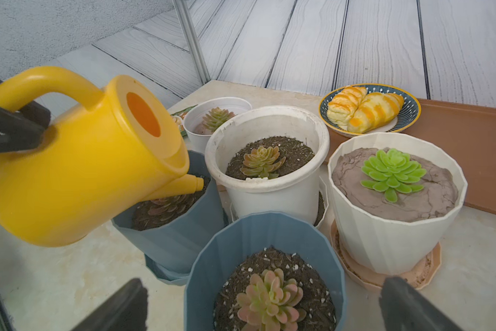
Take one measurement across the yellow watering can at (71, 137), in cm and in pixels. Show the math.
Actual span ≈ 11.6 cm
Edge pixels: (42, 66), (106, 220)
Apparent span = sqrt((106 - 42)^2 + (220 - 66)^2) = 167 px
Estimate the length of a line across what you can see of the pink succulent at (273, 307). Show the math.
Actual span ≈ 5.4 cm
Edge pixels: (237, 313), (296, 304)
Apparent span = sqrt((296 - 237)^2 + (313 - 304)^2) = 60 px
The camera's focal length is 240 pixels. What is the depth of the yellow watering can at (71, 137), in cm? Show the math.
Distance from the camera = focal length * actual span / apparent span = 240 * 11.6 / 167 = 16.7 cm
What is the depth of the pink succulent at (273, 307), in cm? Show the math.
Distance from the camera = focal length * actual span / apparent span = 240 * 5.4 / 60 = 21.6 cm
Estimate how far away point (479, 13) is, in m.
0.429
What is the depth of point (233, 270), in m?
0.261
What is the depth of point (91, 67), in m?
0.655
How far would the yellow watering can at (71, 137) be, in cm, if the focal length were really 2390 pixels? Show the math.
Distance from the camera = focal length * actual span / apparent span = 2390 * 11.6 / 167 = 166.0 cm
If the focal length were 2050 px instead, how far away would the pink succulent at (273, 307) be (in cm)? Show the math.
Distance from the camera = focal length * actual span / apparent span = 2050 * 5.4 / 60 = 184.5 cm
